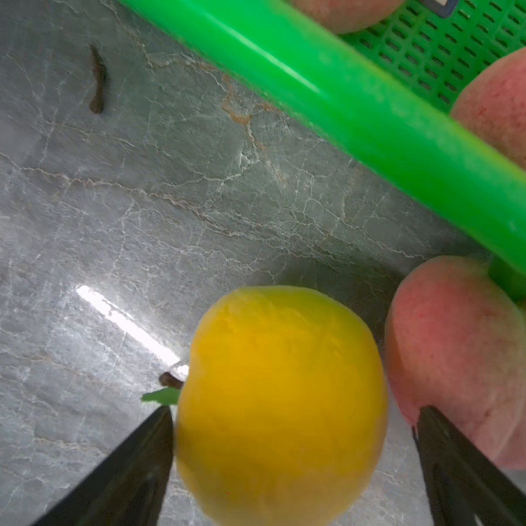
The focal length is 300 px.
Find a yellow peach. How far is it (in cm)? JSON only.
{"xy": [280, 400], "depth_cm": 8.7}
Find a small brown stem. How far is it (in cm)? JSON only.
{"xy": [100, 81], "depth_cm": 14.5}
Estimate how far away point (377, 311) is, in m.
0.155
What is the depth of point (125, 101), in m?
0.149
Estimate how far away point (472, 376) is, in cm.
9.2
